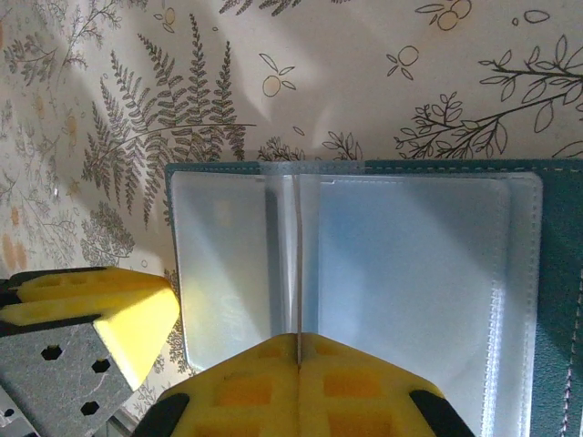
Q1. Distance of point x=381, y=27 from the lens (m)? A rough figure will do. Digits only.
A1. 0.11

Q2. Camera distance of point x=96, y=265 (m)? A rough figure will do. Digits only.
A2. 0.25

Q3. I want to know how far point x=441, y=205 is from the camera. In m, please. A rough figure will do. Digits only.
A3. 0.09

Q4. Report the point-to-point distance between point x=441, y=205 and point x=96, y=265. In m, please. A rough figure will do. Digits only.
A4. 0.24

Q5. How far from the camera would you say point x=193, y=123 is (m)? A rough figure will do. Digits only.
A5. 0.16

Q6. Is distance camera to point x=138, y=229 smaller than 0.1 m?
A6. no

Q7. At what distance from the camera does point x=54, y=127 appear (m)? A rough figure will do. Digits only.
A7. 0.26

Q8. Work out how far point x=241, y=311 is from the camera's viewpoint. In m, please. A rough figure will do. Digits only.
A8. 0.14

